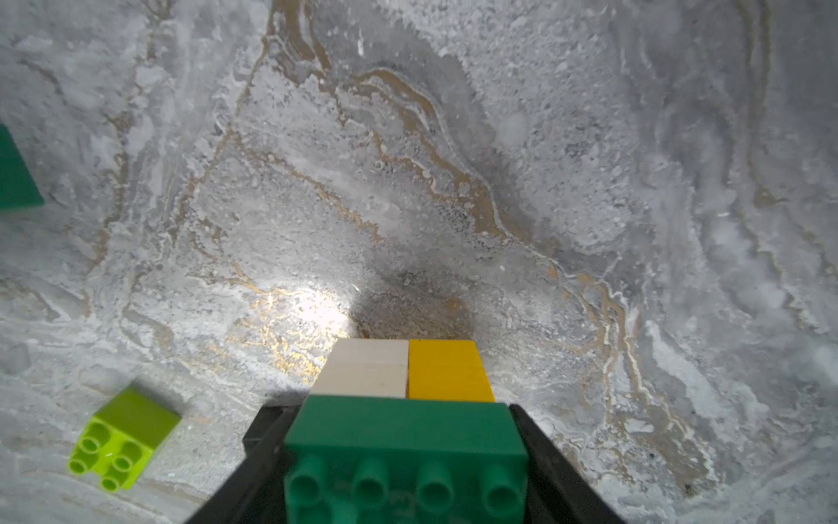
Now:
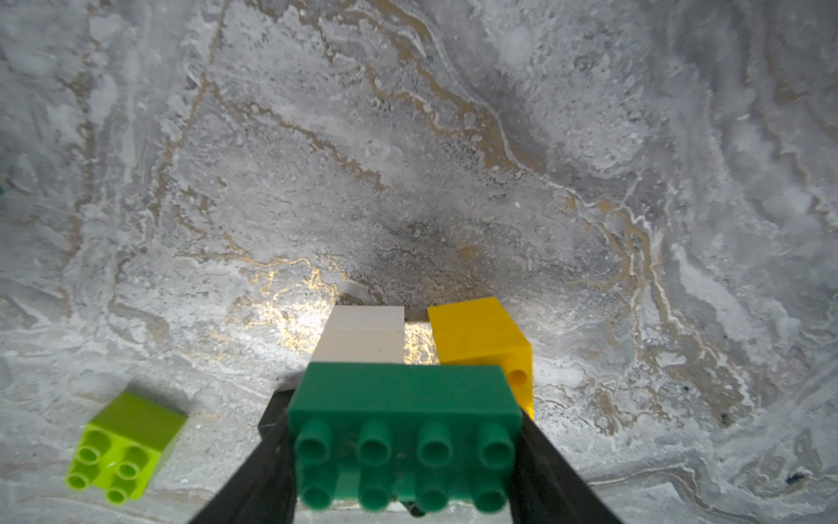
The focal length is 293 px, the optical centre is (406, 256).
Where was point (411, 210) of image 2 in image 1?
[403, 261]
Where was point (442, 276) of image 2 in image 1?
[426, 323]
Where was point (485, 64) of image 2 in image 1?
[482, 142]
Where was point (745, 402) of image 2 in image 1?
[710, 476]
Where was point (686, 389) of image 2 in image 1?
[652, 456]
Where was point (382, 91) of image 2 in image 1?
[386, 155]
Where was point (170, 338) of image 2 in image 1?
[173, 346]
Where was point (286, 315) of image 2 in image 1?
[280, 339]
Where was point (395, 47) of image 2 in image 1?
[402, 119]
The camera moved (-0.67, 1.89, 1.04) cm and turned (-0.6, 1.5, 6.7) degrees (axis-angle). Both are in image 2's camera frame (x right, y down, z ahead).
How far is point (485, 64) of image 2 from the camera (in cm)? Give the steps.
Match in image 1: (482, 142)
Lens distortion: small, but non-square pixels can throw off triangulation
Depth ~ 10.9 cm
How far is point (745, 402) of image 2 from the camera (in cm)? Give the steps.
Match in image 1: (710, 476)
Lens distortion: small, but non-square pixels can throw off triangulation
Depth ~ 16.1 cm
